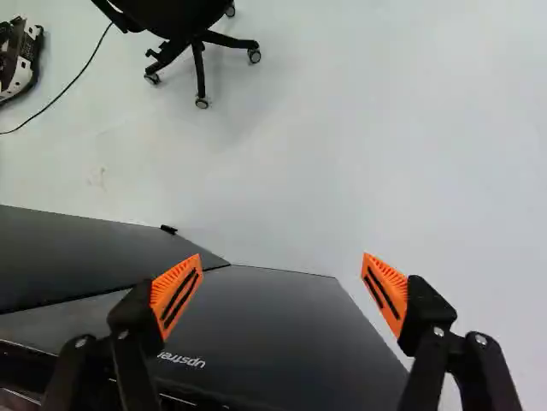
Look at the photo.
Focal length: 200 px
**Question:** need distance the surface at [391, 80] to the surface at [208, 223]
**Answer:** 1140 mm.

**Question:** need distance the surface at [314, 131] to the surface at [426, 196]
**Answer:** 584 mm.

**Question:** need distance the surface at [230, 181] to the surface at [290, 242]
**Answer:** 429 mm.

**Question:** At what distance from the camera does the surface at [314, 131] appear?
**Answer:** 999 mm.

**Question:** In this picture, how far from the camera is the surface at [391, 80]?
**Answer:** 989 mm.

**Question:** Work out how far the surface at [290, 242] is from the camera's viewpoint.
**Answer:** 929 mm.

